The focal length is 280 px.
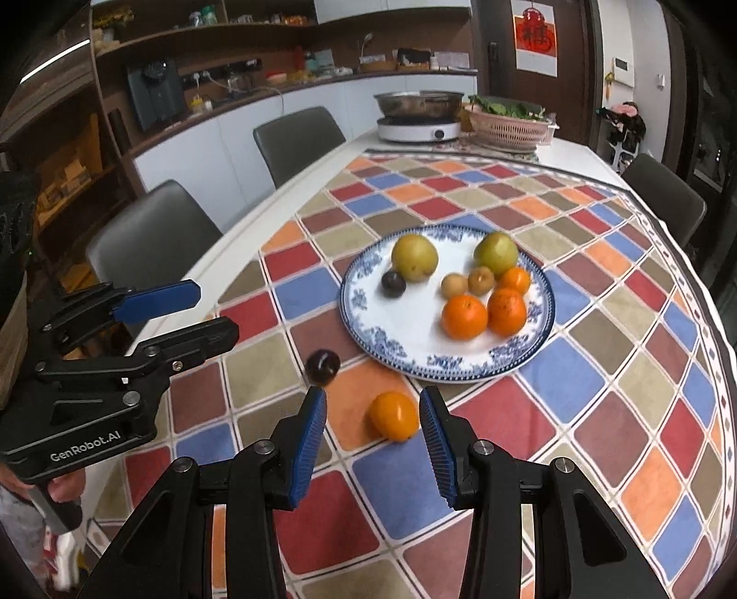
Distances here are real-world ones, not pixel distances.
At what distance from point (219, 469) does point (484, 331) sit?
0.23m

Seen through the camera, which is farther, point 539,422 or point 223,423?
point 223,423

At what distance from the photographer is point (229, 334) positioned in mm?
127

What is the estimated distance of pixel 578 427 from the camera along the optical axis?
169 millimetres

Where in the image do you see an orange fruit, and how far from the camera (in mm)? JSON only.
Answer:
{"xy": [394, 415], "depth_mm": 180}

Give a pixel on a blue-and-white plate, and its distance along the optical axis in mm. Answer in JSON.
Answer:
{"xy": [445, 370], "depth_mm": 213}

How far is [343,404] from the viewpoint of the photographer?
217 millimetres

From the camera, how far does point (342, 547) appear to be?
14.3cm

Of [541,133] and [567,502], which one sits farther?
[541,133]

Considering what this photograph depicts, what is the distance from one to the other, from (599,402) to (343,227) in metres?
0.38

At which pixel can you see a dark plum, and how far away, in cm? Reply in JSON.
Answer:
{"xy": [323, 365], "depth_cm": 21.8}

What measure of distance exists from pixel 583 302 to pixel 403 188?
35.2 cm

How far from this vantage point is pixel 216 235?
735mm

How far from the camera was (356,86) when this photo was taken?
1451mm

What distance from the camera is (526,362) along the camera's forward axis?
21.7cm

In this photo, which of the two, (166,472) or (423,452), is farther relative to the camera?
(423,452)

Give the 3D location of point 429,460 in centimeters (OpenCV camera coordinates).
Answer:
(3.9, 10.0, 17.9)

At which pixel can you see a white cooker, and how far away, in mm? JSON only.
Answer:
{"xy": [419, 127], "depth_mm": 610}

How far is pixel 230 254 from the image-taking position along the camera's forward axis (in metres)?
0.40

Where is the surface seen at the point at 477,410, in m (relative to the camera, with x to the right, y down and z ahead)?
(0.080, 0.071, 0.198)

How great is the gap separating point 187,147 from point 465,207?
3.069 ft
